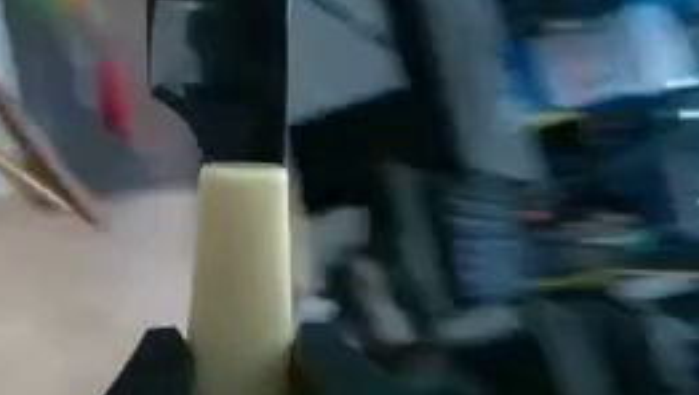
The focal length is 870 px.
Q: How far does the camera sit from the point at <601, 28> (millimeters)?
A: 1160
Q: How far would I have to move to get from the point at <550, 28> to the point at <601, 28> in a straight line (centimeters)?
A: 5.8
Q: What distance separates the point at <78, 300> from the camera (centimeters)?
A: 46.9
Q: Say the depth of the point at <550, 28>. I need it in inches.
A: 45.8
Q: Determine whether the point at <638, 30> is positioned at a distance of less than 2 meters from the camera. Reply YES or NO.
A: YES
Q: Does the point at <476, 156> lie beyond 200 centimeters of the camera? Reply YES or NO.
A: NO
